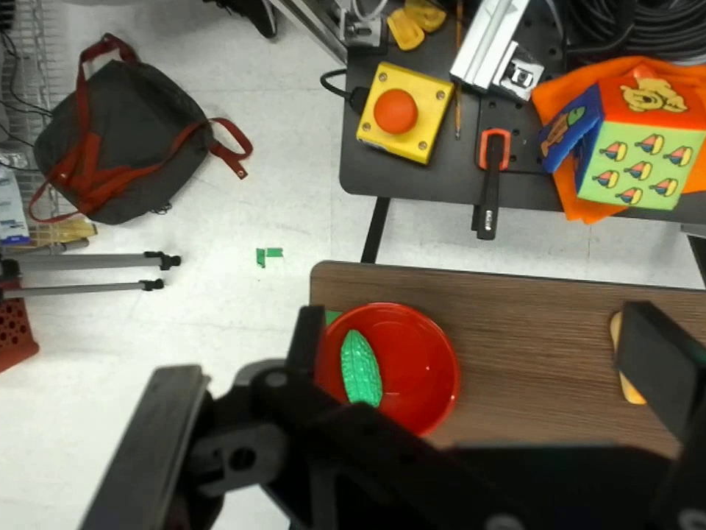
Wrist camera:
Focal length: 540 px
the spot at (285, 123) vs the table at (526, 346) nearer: table at (526, 346)
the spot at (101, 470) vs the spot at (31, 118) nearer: spot at (31, 118)
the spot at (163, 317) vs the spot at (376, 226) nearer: spot at (376, 226)
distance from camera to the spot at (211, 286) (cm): 155
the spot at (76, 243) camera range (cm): 160
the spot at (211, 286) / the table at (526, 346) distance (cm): 111
